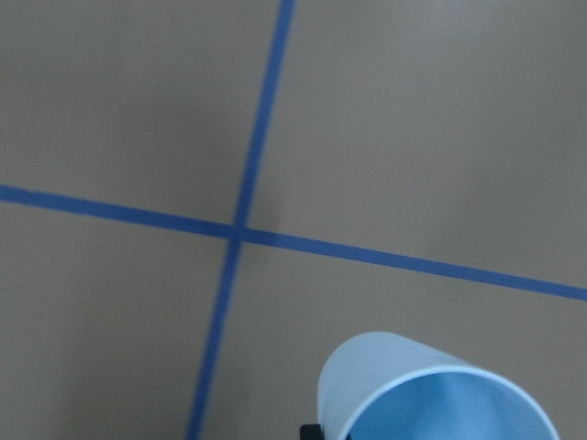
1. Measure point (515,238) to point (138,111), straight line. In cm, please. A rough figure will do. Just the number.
30
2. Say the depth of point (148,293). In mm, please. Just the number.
287
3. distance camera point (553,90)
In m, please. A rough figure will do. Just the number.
0.33
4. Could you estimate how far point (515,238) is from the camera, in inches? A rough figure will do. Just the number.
13
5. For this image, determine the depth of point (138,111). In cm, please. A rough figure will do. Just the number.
28
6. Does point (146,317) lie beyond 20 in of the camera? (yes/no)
No.
